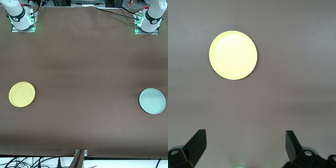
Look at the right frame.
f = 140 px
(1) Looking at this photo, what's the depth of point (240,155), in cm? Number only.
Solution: 63.4
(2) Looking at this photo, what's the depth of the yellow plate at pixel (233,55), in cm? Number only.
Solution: 53.4
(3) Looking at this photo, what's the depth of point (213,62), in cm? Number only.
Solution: 53.7
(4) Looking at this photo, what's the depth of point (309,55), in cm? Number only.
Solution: 52.5
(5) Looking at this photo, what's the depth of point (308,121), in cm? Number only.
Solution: 58.2
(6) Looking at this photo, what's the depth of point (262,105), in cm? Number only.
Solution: 57.7
